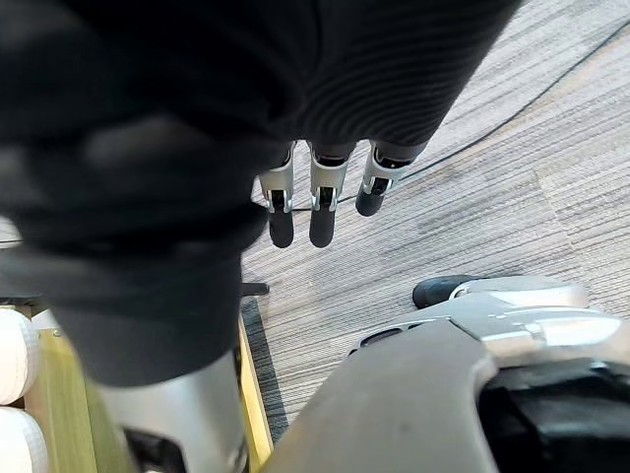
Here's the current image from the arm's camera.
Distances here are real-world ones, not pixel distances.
point (518, 314) ↔ point (371, 163) distance = 3 in
farther from viewpoint point (139, 437) vs point (68, 453) = point (68, 453)
straight-line distance point (509, 216) to point (139, 437) = 22 in
